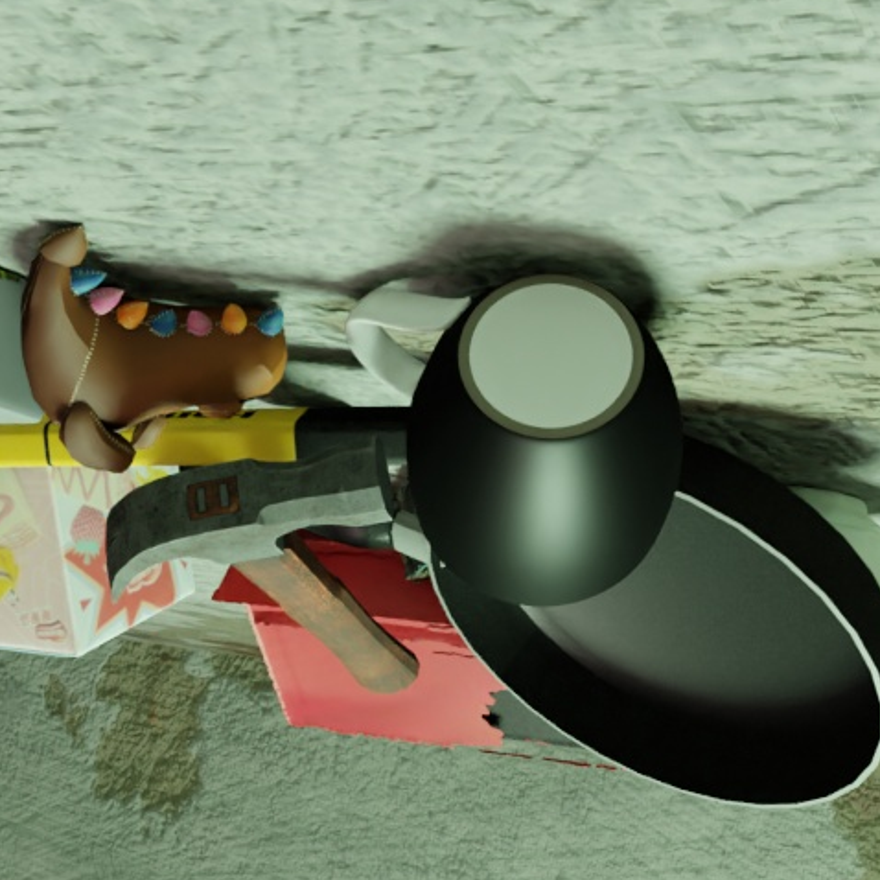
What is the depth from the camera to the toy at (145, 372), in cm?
56.6
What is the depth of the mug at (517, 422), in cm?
51.7
